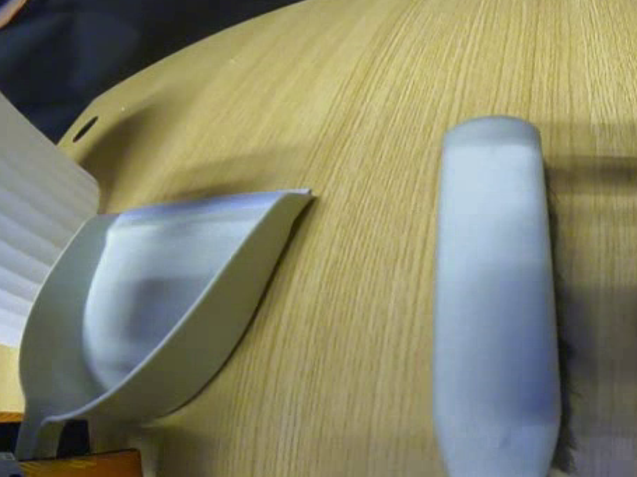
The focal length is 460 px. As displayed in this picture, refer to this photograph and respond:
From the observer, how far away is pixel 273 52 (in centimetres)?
30.6

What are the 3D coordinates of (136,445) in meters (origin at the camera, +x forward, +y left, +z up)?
(0.188, 0.100, -0.100)

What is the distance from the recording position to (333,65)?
256mm

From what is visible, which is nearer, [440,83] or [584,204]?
[584,204]

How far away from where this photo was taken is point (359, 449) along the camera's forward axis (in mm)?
135

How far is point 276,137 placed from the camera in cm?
23.6

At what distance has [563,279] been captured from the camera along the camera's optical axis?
0.431ft

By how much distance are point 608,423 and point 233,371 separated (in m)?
0.143

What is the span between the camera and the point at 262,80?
285mm

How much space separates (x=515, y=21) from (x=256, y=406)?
0.258 m

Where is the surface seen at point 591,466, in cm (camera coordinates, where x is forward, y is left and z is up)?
(9.6, -7.7, -7.5)

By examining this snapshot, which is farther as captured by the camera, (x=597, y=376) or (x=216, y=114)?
(x=216, y=114)

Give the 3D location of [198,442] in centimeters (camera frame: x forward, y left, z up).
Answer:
(17.0, 5.9, -9.0)

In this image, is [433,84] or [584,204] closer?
[584,204]

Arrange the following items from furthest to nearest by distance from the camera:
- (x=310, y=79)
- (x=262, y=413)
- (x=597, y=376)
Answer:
(x=310, y=79), (x=262, y=413), (x=597, y=376)

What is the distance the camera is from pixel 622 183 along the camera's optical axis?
138mm

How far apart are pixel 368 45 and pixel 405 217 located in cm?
15.2

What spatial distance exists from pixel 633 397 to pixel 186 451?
0.584ft

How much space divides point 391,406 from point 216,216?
140 mm

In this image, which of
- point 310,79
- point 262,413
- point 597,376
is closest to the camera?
point 597,376

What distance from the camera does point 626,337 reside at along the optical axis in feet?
0.362

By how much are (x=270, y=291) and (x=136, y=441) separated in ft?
0.358

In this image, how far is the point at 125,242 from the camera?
262 millimetres
